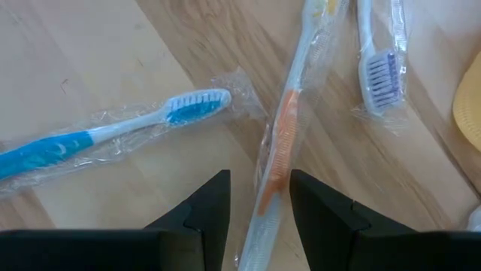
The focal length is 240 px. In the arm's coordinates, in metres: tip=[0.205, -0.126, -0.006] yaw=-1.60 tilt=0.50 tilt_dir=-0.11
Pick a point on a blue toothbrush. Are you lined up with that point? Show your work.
Blue toothbrush: at (113, 132)
Going straight down, the gripper lands at: (262, 179)
Offset right in the picture ≈ -0.071 m
Offset up in the picture ≈ 0.022 m
Picture right, in the arm's axes = (cos(yaw), sin(yaw)) = (cos(-1.60), sin(-1.60)) = (-0.029, -1.000)
Picture up, in the arm's axes = (-sin(yaw), cos(yaw)) = (1.000, -0.029)
Move = offset right × picture right + offset up × picture up = -0.071 × (-0.029, -1.000) + 0.022 × (1.000, -0.029) = (0.024, 0.070) m
Target = tip + move = (0.205, -0.126) + (0.024, 0.070) = (0.229, -0.056) m
Distance to move = √(0.024² + 0.070²) = 0.074 m
Lined up (within 0.02 m)? 0.074 ≥ 0.02, so no
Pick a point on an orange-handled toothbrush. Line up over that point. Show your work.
Orange-handled toothbrush: at (277, 150)
Going straight down, the gripper lands at: (262, 179)
Offset right in the picture ≈ 0.008 m
Offset up in the picture ≈ 0.014 m
Picture right, in the arm's axes = (cos(yaw), sin(yaw)) = (cos(-1.60), sin(-1.60)) = (-0.029, -1.000)
Picture up, in the arm's axes = (-sin(yaw), cos(yaw)) = (1.000, -0.029)
Move = offset right × picture right + offset up × picture up = 0.008 × (-0.029, -1.000) + 0.014 × (1.000, -0.029) = (0.014, -0.008) m
Target = tip + move = (0.205, -0.126) + (0.014, -0.008) = (0.219, -0.134) m
Distance to move = √(0.014² + (-0.008)²) = 0.016 m
Lined up to begin with (within 0.02 m)? 0.016 < 0.02, so yes
